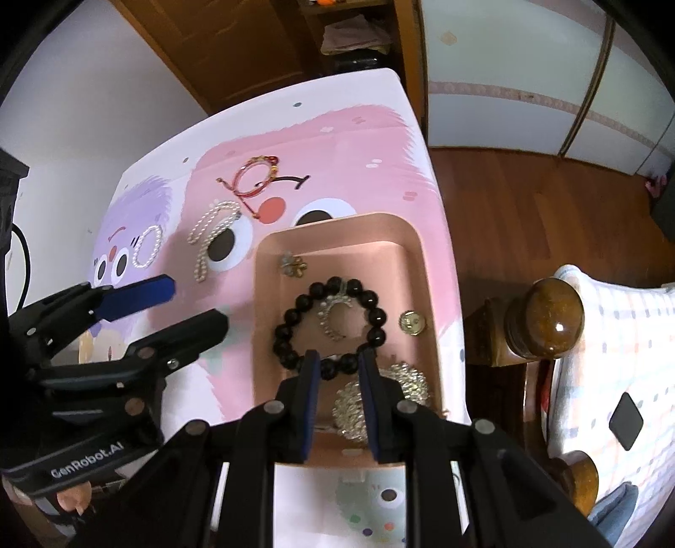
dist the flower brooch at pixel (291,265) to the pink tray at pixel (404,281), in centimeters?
Roughly 10 centimeters.
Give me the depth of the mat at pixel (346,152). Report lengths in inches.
I'd estimate 10 inches.
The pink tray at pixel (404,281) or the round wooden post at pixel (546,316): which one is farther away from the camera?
My answer is the round wooden post.
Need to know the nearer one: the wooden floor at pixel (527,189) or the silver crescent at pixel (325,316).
I'd say the silver crescent.
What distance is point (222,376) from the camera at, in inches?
The depth is 9 inches.
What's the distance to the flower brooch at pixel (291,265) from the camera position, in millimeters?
About 226 millimeters from the camera.
